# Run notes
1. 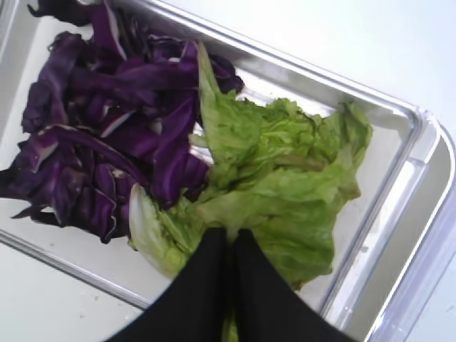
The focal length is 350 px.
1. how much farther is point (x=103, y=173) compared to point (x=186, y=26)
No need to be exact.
1 inch
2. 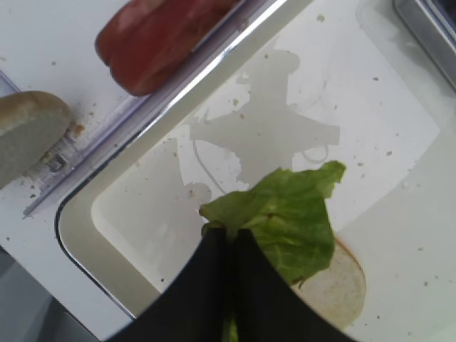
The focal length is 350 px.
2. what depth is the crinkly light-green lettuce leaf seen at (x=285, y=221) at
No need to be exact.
5 inches
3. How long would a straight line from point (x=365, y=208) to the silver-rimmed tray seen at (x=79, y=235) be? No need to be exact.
7 inches
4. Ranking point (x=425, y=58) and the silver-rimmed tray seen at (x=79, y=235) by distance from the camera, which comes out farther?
the silver-rimmed tray seen at (x=79, y=235)
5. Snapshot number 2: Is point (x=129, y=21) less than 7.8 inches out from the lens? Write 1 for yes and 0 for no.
1
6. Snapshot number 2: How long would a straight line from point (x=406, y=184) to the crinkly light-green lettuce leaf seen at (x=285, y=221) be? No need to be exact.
5 inches
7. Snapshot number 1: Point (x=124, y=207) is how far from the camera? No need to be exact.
8 inches
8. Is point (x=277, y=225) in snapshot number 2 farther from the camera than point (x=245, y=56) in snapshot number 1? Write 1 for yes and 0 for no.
0
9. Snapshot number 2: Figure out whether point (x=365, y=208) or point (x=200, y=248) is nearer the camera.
point (x=200, y=248)
